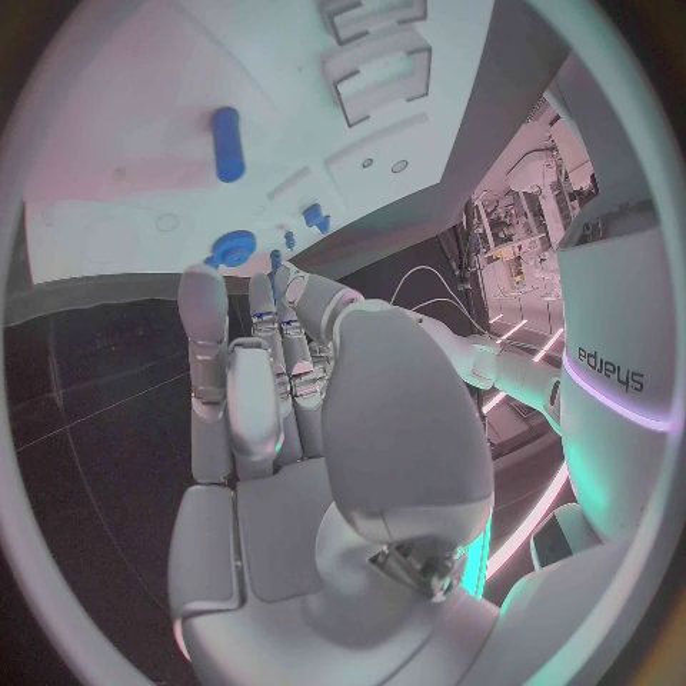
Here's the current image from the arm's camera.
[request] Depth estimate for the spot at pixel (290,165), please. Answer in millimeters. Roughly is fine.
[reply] about 149 mm
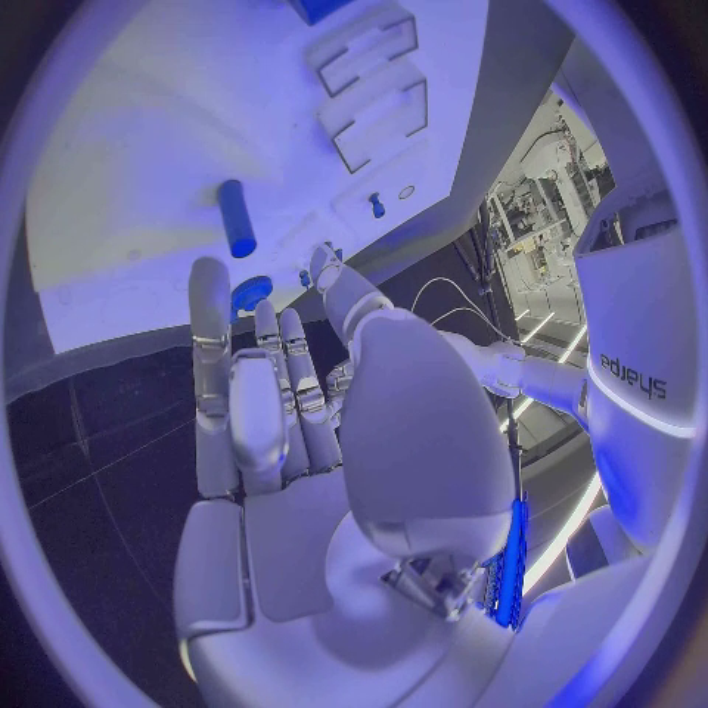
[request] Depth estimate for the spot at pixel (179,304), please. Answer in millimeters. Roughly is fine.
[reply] about 177 mm
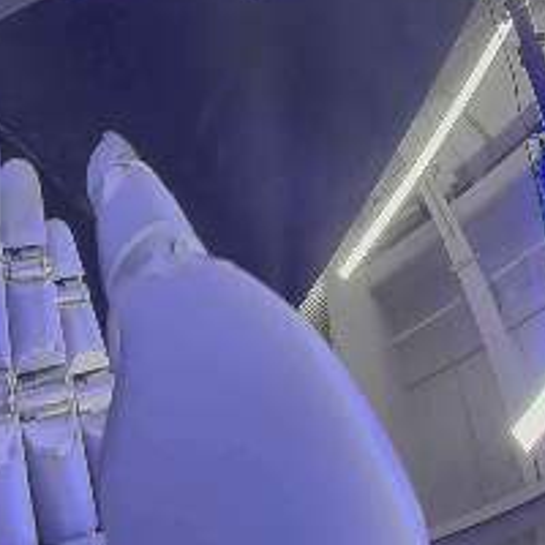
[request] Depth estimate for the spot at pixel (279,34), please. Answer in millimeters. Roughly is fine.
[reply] about 848 mm
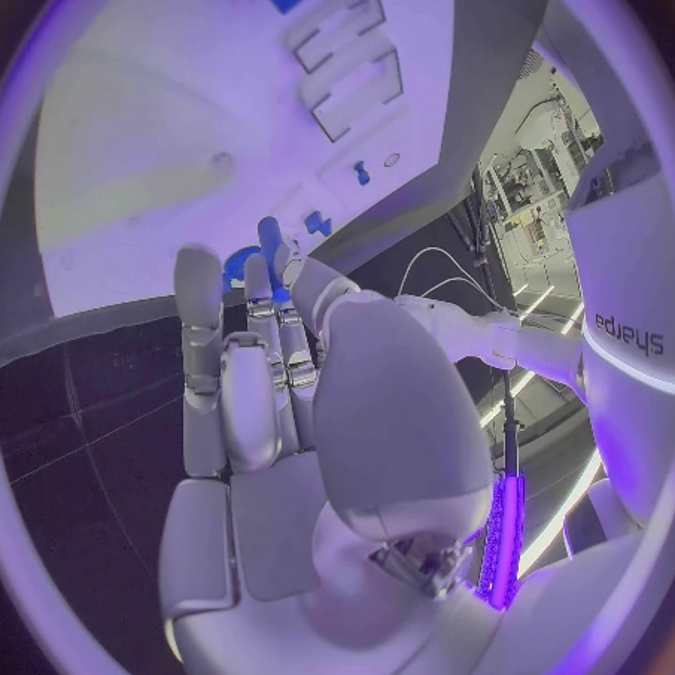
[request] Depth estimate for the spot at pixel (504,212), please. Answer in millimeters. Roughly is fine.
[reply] about 2305 mm
